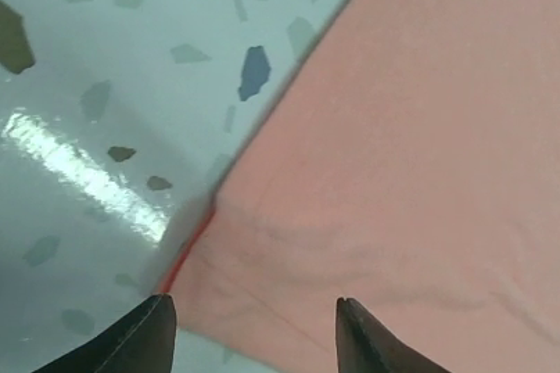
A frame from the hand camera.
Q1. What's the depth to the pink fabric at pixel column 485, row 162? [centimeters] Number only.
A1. 30

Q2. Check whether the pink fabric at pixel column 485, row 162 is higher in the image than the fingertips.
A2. yes

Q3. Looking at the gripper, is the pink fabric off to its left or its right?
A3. right

